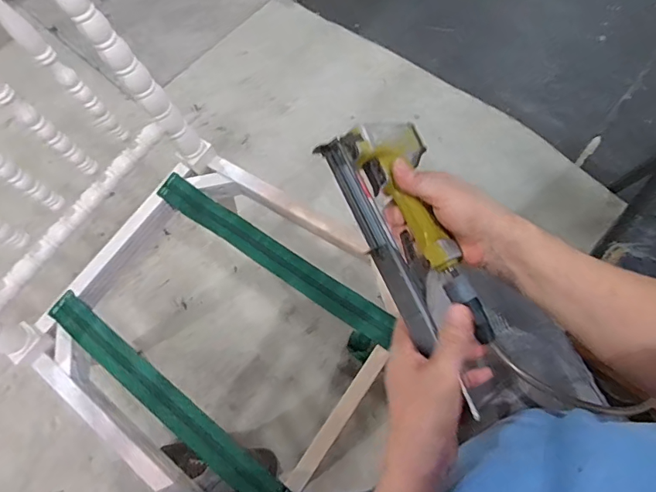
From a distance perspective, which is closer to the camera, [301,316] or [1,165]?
[1,165]

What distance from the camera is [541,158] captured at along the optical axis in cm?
116.0

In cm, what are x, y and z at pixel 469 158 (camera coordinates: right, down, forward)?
(38.4, -23.7, 122.9)

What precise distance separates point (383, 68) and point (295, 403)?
0.93 meters

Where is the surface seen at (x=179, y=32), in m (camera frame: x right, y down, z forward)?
(-0.437, -0.634, 1.399)

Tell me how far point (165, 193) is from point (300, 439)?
62.6cm

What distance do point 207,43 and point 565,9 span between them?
3.437 feet

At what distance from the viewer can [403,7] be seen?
55.14 inches

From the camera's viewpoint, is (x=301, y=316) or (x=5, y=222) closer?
(x=5, y=222)

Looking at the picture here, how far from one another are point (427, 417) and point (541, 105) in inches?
46.10

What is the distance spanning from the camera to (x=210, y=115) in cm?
133.1

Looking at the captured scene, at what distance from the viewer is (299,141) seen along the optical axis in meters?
1.25

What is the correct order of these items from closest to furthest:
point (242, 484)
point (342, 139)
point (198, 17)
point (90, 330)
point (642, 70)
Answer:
point (342, 139), point (242, 484), point (90, 330), point (642, 70), point (198, 17)

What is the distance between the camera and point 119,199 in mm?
1265

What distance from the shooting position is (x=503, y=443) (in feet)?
1.36

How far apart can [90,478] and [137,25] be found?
1187 mm

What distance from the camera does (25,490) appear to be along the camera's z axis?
3.373 ft

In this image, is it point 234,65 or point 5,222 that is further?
point 234,65

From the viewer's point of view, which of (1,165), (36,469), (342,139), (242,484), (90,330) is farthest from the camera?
(36,469)

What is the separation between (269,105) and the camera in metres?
1.29

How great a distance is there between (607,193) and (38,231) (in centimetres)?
117.5

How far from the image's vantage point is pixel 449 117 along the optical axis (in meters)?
1.23

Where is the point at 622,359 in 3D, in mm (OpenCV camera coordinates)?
(274, 105, 415)
